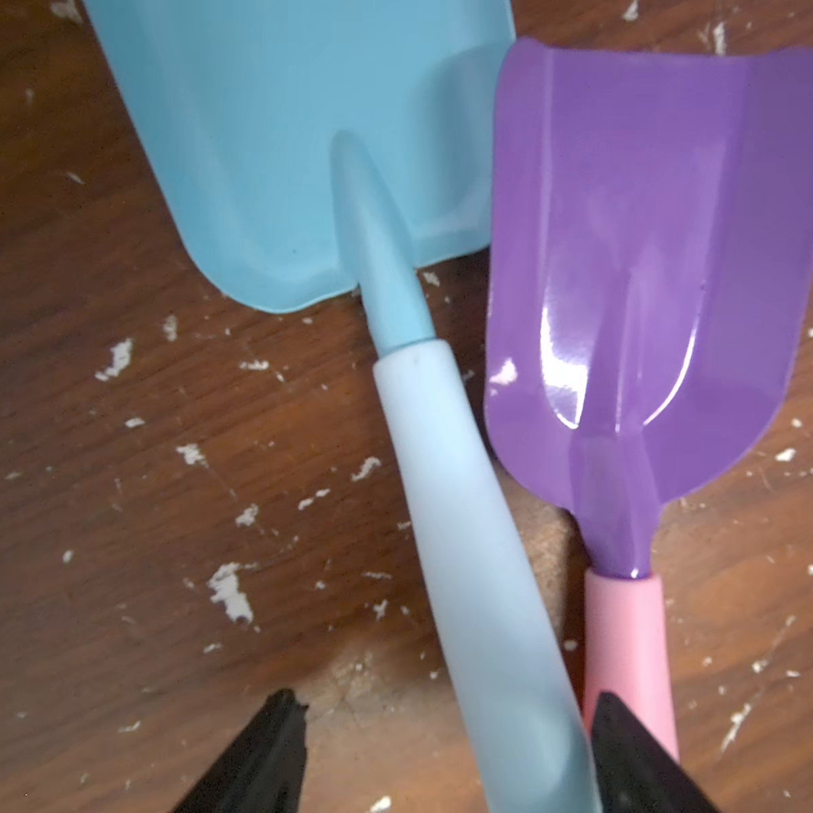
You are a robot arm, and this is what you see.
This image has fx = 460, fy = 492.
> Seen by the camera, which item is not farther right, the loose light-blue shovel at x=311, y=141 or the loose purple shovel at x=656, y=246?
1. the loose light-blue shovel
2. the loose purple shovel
1
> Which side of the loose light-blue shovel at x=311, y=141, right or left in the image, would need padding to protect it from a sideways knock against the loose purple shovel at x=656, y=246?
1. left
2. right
2
